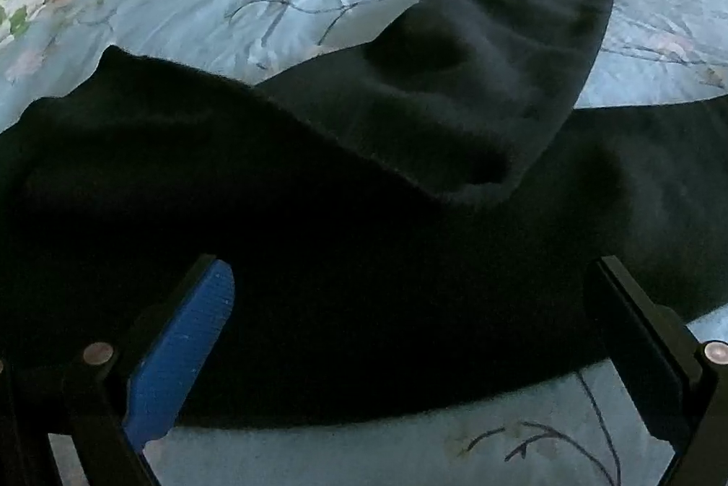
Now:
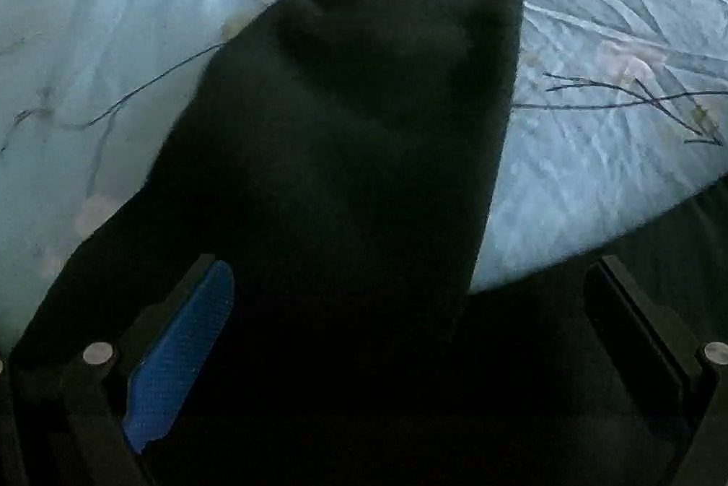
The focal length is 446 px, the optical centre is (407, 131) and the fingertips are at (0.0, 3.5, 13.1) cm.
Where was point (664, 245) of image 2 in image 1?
[685, 114]
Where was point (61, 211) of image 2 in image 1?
[292, 48]
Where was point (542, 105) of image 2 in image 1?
[618, 52]
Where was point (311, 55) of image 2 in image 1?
[489, 2]
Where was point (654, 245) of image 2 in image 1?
[679, 114]
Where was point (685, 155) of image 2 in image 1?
[698, 87]
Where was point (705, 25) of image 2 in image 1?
[721, 35]
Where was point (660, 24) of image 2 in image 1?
[692, 31]
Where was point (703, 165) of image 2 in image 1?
[708, 92]
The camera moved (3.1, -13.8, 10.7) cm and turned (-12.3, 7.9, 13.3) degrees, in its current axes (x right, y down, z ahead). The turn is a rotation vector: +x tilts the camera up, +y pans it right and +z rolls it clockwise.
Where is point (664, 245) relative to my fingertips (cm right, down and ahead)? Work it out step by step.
Same point in image 1: (685, 114)
Lens distortion: too large to triangulate
Estimated depth ≈ 13.8 cm
Right of the camera ≈ 9.3 cm
Down from the camera ≈ 4.1 cm
Offset = (right, down, depth) − fingertips = (9.3, 4.1, 13.8) − (0.0, 3.5, 13.1) = (9.3, 0.6, 0.7) cm
Between the fingers? no
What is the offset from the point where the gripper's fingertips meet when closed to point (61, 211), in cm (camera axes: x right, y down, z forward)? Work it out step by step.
Same point in image 1: (292, 48)
Lens distortion: too large to triangulate
Estimated depth ≈ 17.1 cm
Right of the camera ≈ -17.4 cm
Down from the camera ≈ 4.0 cm
Offset = (right, down, depth) − fingertips = (-17.4, 4.0, 17.1) − (0.0, 3.5, 13.1) = (-17.4, 0.5, 4.0) cm
Between the fingers? no
